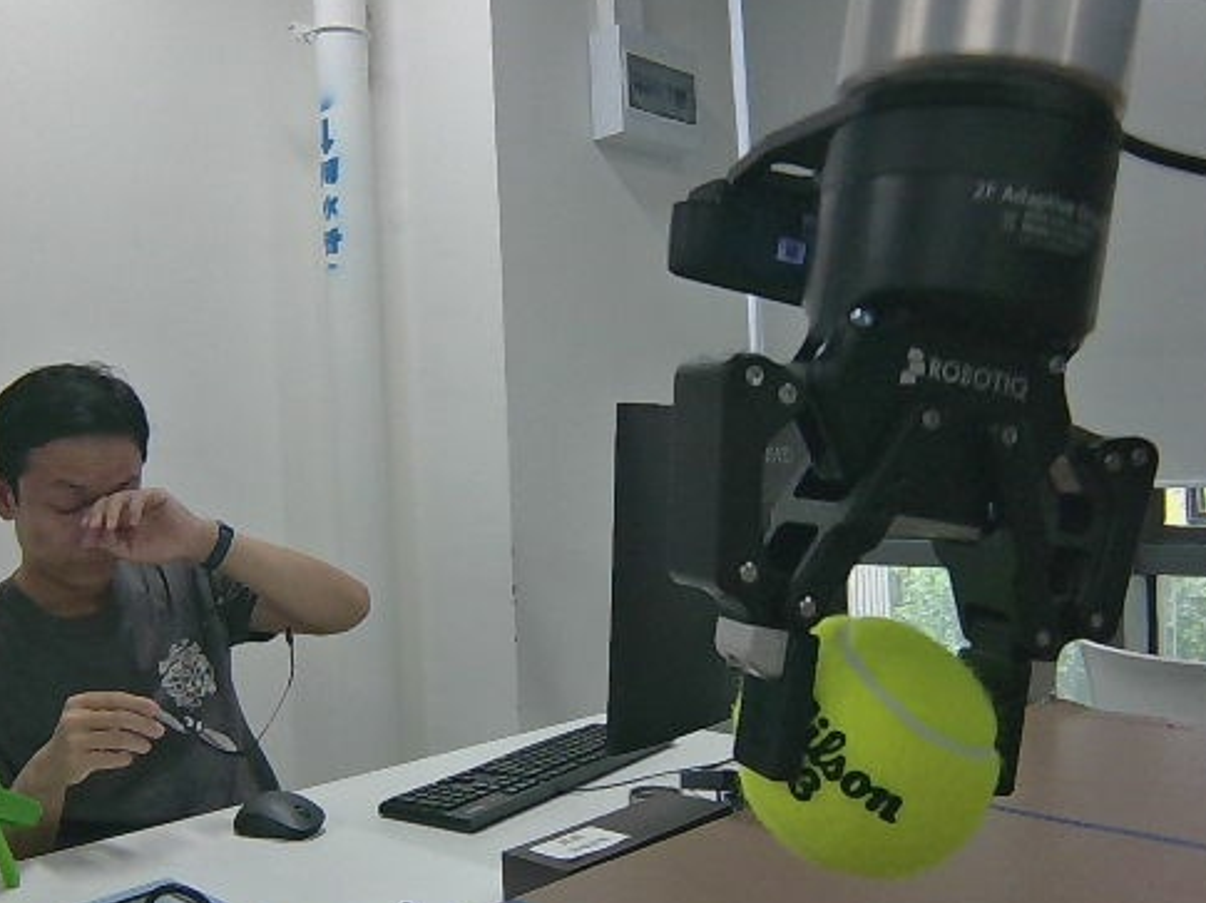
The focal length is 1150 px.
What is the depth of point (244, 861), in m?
1.180
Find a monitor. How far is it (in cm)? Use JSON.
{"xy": [675, 687], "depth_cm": 110.0}
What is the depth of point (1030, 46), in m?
0.258
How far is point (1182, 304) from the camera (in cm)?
240.8
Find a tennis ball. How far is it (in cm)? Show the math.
Location: (891, 789)
Edge pixels: (825, 865), (938, 646)
Apparent size = sqrt((938 - 825)^2 + (865 - 646)^2) = 246 px
True size: about 6.0 cm
Distance from the camera = focal length * true size / apparent size = 1150 * 6.0 / 246 = 28.0 cm
